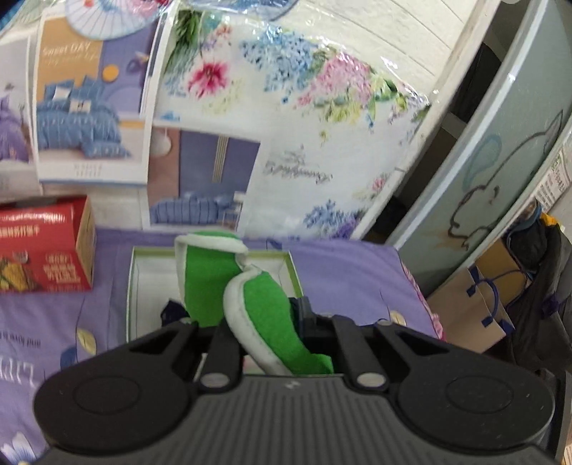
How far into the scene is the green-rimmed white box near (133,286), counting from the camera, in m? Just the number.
0.357
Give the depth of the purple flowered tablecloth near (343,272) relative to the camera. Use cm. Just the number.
59.1
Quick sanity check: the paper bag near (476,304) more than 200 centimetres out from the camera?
No
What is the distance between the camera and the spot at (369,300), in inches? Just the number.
22.4
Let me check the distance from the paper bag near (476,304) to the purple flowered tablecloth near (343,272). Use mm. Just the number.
865
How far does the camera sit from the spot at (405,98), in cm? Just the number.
40.9
